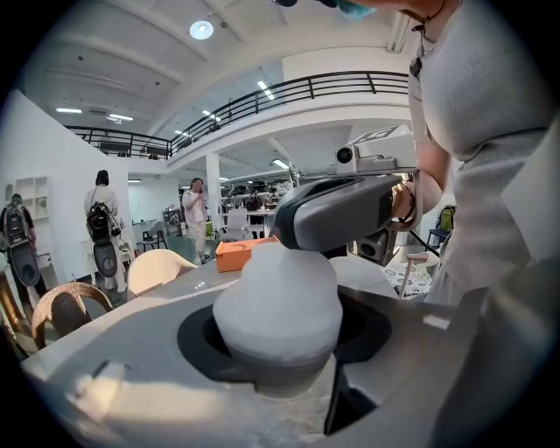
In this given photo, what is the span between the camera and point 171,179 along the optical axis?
4.402 m

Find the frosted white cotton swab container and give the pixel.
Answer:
(278, 294)

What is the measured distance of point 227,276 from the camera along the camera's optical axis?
0.417m

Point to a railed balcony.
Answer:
[288,91]

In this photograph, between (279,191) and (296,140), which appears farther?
(296,140)

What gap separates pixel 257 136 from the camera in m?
2.475

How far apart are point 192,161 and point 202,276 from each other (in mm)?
4212

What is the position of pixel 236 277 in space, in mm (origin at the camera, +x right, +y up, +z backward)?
(-154, -194, -408)

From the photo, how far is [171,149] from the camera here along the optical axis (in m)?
3.681

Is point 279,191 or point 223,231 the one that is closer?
point 279,191

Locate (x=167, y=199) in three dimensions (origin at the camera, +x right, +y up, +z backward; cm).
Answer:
(-465.2, 79.9, -432.2)

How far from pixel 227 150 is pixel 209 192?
3.851 ft

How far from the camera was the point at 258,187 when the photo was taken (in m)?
2.798

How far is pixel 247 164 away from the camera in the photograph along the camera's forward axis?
16.277 feet

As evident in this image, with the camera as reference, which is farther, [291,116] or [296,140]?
[296,140]

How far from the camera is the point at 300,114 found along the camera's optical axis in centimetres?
214.2

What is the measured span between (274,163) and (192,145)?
8.250ft

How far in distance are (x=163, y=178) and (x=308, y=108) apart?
555.0 cm

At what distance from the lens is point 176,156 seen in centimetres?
329.1
